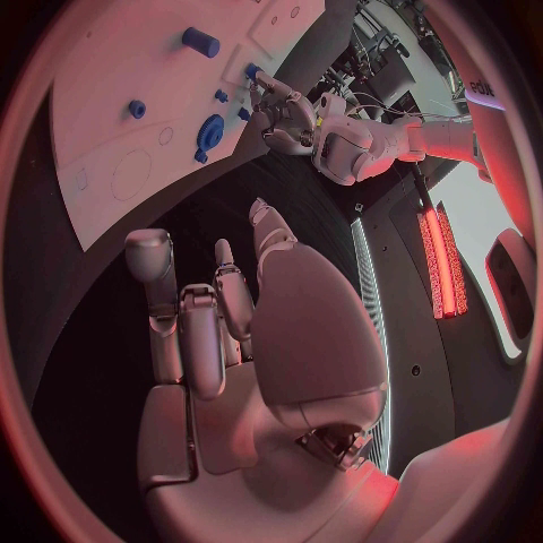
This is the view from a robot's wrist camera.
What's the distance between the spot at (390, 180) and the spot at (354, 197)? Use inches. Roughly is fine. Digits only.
29
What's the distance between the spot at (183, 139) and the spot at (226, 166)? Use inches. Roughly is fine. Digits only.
10
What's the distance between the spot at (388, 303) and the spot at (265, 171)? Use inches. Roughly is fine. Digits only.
62
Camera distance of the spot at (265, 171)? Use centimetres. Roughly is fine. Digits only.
129
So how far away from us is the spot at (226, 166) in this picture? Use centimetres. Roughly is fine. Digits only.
43
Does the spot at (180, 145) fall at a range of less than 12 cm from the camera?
no
